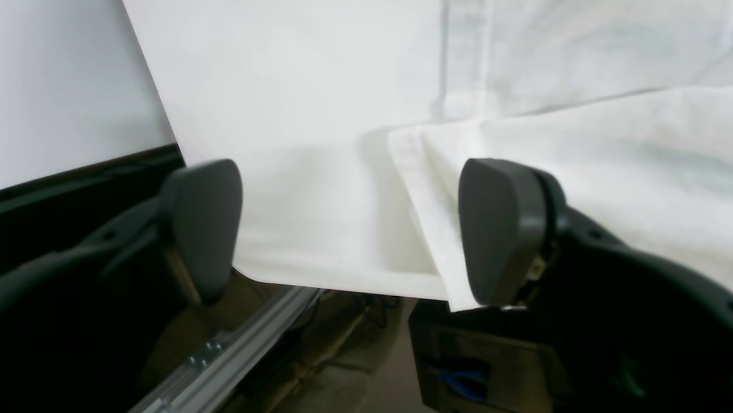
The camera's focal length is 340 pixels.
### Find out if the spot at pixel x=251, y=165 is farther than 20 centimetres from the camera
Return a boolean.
true

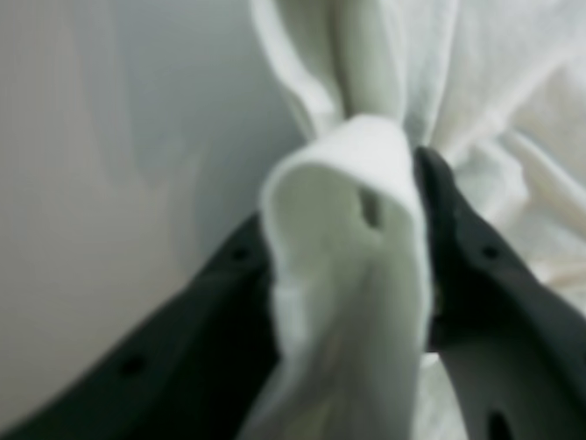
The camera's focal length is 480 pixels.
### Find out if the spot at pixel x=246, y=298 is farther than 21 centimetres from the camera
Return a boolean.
false

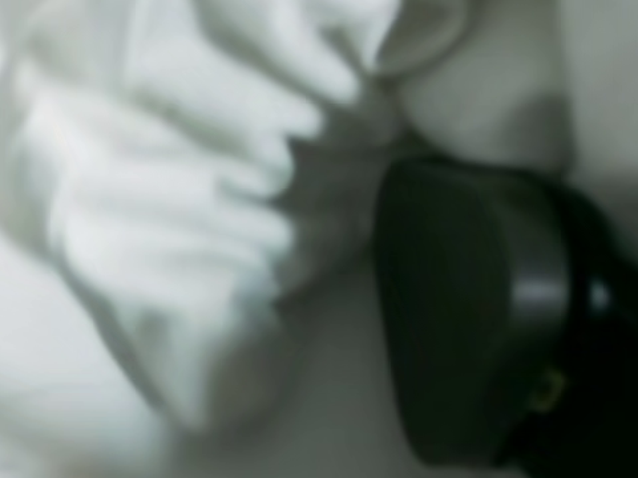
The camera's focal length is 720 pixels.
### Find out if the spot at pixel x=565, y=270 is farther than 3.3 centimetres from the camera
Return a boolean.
true

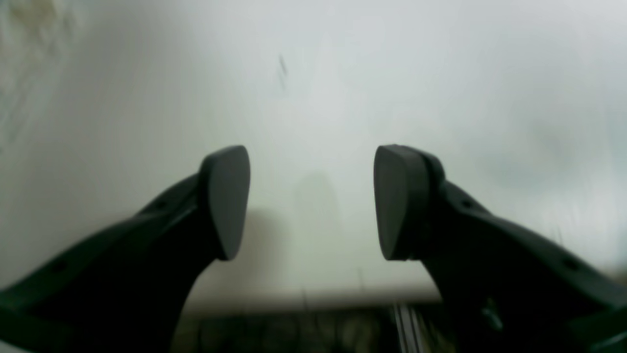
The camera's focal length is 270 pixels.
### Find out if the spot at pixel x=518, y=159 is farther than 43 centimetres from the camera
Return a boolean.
false

